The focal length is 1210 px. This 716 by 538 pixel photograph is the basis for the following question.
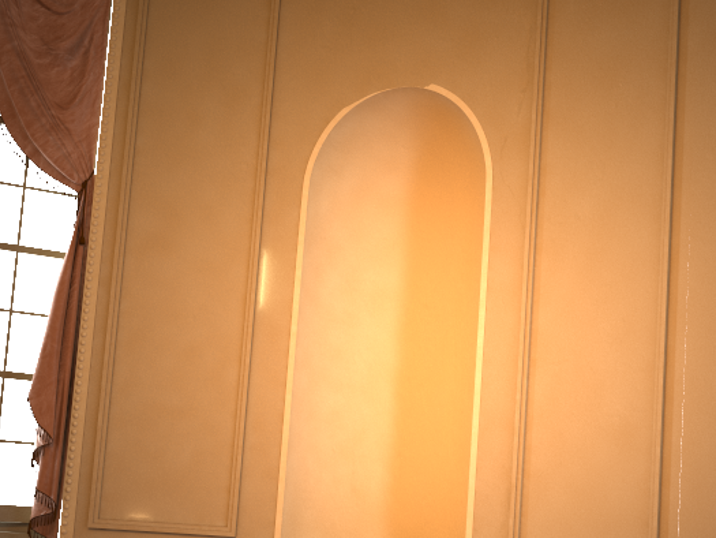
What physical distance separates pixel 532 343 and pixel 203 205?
1.79 m

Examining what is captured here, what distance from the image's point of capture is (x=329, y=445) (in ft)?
19.3

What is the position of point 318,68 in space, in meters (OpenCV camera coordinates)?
(-0.19, -0.97, 6.04)

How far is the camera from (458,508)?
5660mm

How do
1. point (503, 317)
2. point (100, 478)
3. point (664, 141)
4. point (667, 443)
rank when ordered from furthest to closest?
point (100, 478) → point (503, 317) → point (664, 141) → point (667, 443)

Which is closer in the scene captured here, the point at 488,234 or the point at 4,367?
the point at 488,234

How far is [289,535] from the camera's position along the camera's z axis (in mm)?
5650

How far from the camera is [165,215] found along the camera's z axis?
19.7ft

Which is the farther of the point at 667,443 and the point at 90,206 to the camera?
the point at 90,206

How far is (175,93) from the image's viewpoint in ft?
20.1

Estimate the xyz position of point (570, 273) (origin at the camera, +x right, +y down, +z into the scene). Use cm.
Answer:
(92, 2, 522)

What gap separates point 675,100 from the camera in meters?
5.04

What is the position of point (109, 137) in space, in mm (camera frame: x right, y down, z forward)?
(-1202, -632, 6084)

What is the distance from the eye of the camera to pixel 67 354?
5808mm

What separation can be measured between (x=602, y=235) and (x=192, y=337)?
202cm

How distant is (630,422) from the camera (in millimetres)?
4873

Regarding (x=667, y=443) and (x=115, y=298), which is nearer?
(x=667, y=443)

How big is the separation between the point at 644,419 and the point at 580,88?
5.01 feet

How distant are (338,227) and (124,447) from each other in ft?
4.89

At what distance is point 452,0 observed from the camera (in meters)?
5.86

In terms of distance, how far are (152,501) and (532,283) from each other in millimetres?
2062

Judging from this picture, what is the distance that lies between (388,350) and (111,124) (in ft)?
5.71

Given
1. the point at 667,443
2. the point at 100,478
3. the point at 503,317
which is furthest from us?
the point at 100,478
